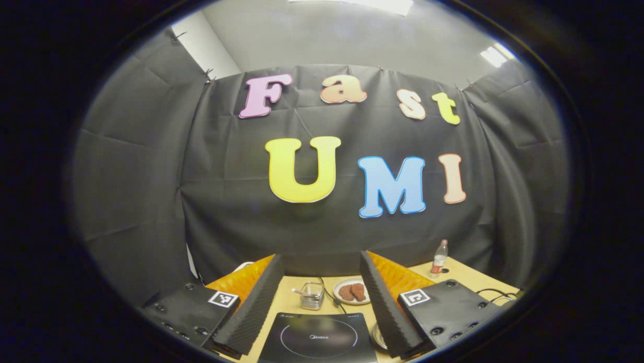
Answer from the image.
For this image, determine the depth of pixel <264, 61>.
~199.7 cm

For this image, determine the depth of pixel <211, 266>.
~73.2 cm

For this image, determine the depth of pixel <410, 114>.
~86.0 cm

